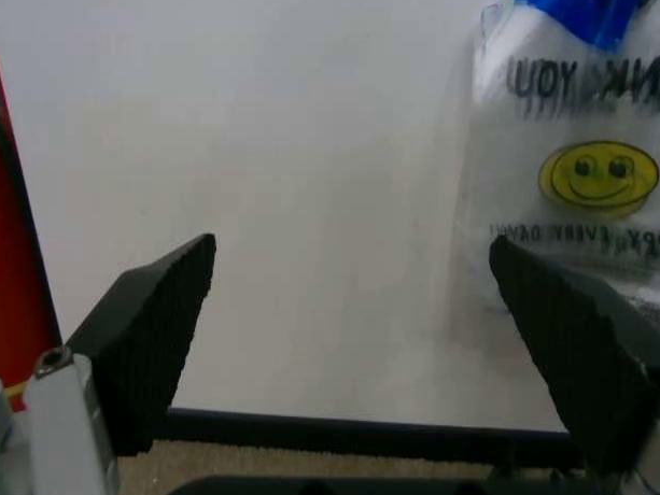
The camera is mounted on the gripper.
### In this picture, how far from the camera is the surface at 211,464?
585mm

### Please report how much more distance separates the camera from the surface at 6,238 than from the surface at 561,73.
131mm

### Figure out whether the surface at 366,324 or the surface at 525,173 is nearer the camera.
The surface at 525,173

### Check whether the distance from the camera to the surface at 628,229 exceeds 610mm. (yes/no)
No

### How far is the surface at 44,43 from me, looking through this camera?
459mm

